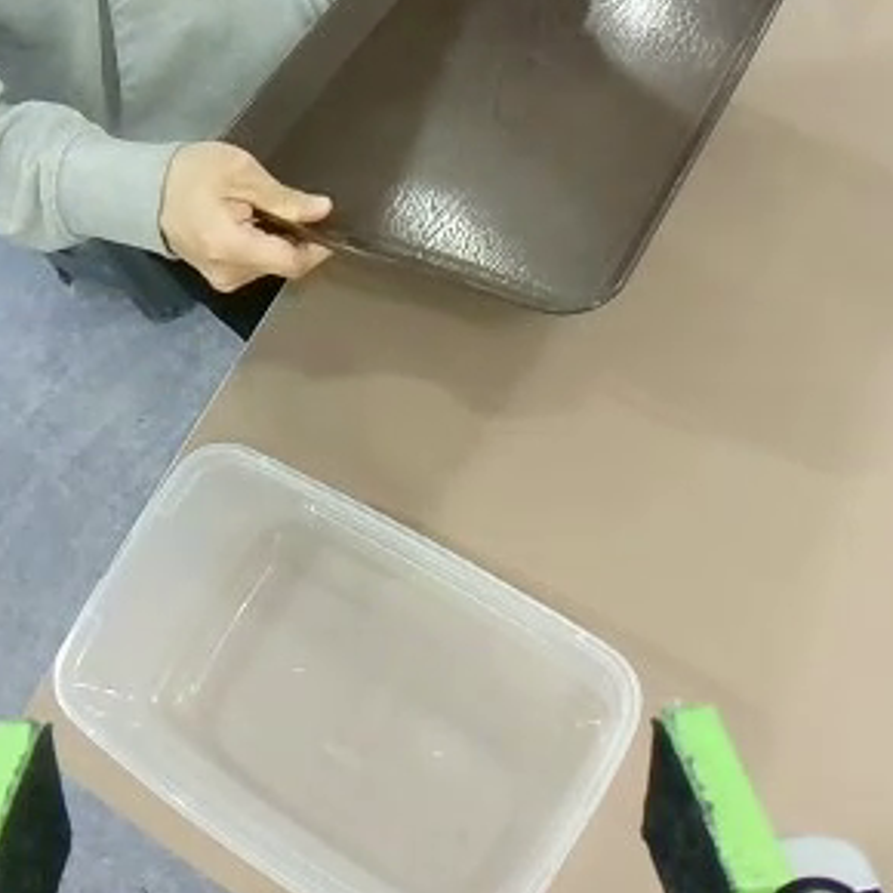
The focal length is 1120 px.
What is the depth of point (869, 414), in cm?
70.0
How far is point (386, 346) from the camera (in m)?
0.816
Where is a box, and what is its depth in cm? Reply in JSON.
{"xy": [346, 703], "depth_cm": 72.5}
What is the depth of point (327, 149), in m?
0.733
